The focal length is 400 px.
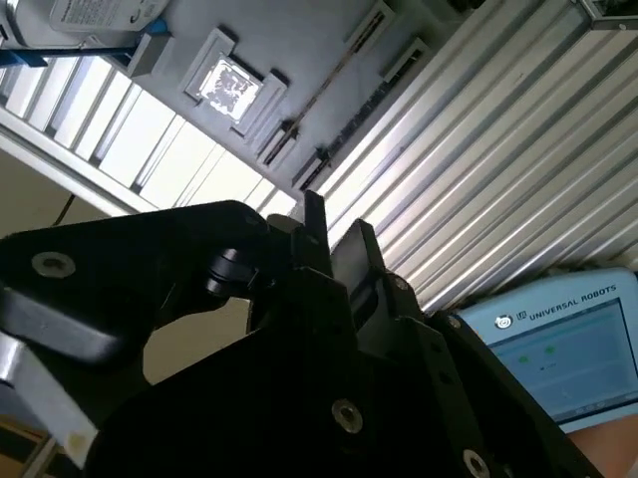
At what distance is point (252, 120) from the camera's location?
30.9 centimetres

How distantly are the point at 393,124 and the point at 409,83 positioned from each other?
0.035 metres

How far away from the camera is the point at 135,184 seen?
350 millimetres

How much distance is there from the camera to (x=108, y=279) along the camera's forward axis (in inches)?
2.82

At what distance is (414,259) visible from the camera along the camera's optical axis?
1.269 ft

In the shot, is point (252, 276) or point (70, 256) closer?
point (70, 256)

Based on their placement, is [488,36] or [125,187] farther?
[125,187]

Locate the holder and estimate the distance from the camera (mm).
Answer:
(261,102), 301 mm

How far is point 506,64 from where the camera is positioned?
30.2 cm

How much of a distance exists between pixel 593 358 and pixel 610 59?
289 millimetres

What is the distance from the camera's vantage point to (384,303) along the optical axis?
4.40 inches

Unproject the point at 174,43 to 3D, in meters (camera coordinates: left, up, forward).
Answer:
(0.105, 0.144, 0.287)

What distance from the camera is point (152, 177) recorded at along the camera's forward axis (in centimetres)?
34.7

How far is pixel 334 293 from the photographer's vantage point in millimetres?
92

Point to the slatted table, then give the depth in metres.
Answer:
(518, 130), 0.327 metres

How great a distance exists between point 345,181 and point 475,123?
11.7cm

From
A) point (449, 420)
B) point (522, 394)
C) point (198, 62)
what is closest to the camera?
point (449, 420)

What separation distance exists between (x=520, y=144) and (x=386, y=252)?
0.150 metres

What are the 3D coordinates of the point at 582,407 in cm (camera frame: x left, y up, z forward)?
(-29.5, -19.0, 43.6)
